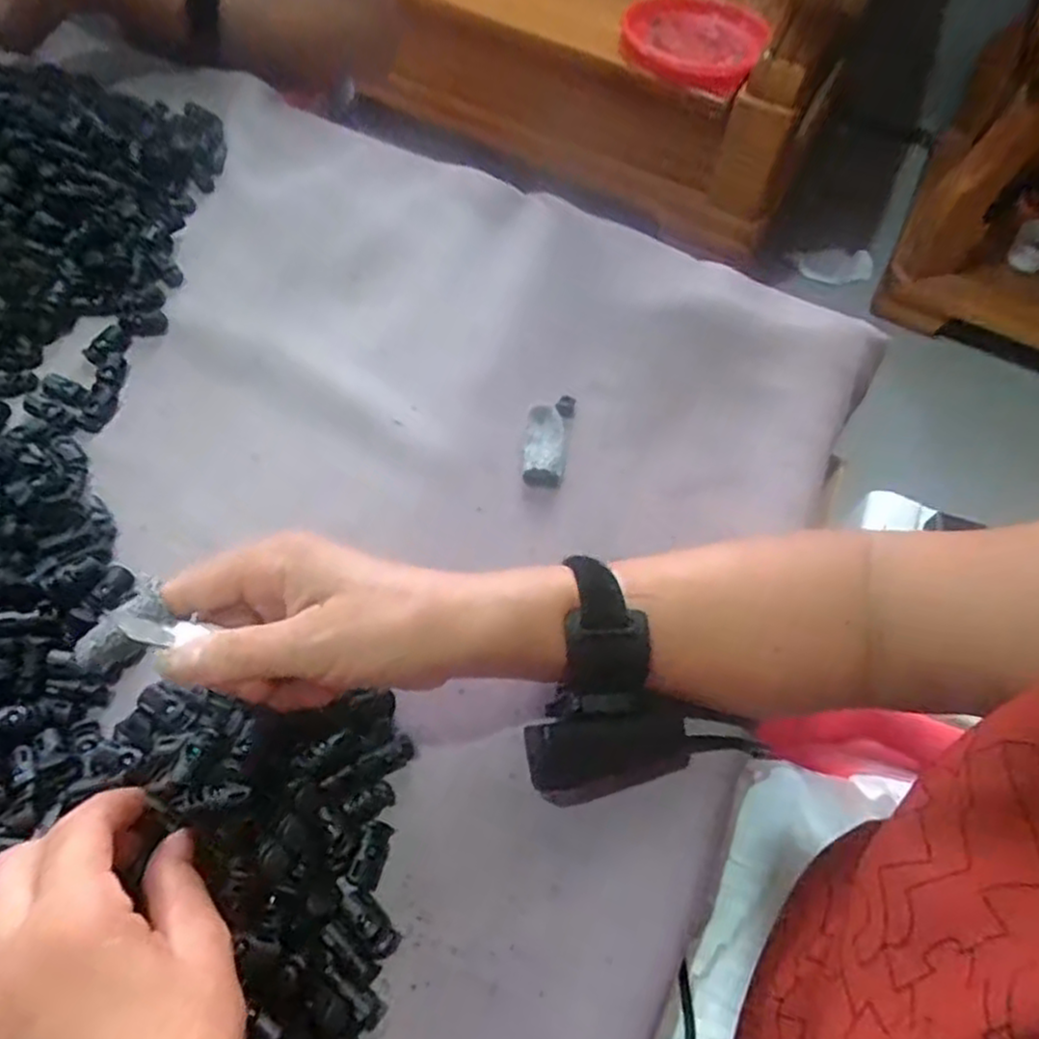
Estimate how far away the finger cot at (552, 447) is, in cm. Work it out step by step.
Opposite edges: (562, 395), (545, 488)
True span: about 5.9 cm
Span in pixels = sqrt((562 - 545)^2 + (488 - 395)^2) = 95 px
Focal length: about 720 px
Depth = focal length * true span / span in pixels = 720 * 5.9 / 95 = 44.7 cm
